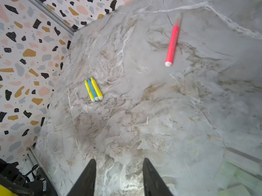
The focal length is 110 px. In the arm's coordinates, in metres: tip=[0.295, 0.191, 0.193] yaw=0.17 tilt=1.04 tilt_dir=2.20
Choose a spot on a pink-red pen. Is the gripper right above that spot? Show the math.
Pink-red pen: pixel (171, 45)
Going straight down, the gripper lands at: (172, 157)
Error right in the image ≈ 0.048 m
Error up in the image ≈ 0.230 m
Image right, in the arm's axes = (cos(yaw), sin(yaw)) = (cos(0.17), sin(0.17)) = (0.986, 0.169)
Image up, in the arm's axes = (-sin(yaw), cos(yaw)) = (-0.169, 0.986)
Move = error right * image right + error up * image up = 0.048 * (0.986, 0.169) + 0.230 * (-0.169, 0.986) = (0.008, 0.235) m
Goal = tip + move = (0.295, 0.191) + (0.008, 0.235) = (0.303, 0.426) m
Length of the move = sqrt(0.008^2 + 0.235^2) = 0.235 m
Lined up (within 0.02 m)? 0.235 >= 0.02, so no
